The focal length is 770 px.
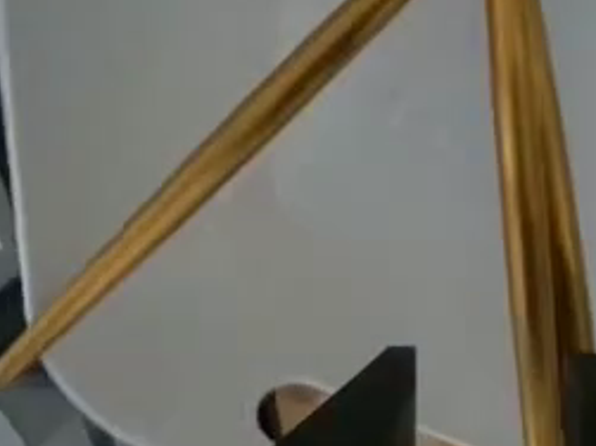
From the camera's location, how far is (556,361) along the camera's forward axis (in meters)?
0.121

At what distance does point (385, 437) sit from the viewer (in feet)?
0.246

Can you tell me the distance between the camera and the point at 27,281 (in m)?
0.148

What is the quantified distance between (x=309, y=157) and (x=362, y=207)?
20 mm

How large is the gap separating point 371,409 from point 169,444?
0.301 ft

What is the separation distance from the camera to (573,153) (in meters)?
0.175

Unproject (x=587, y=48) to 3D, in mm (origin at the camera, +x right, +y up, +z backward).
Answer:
(63, 38, -162)

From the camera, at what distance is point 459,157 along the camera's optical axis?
196 mm

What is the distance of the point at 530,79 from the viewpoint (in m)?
0.115

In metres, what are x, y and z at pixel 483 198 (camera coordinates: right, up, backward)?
(0.049, 0.007, -0.198)

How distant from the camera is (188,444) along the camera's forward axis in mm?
165

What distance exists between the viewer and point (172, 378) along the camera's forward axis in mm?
169

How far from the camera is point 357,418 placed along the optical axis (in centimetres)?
8.0

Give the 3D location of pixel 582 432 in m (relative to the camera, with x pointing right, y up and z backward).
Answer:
(0.035, -0.026, -0.089)
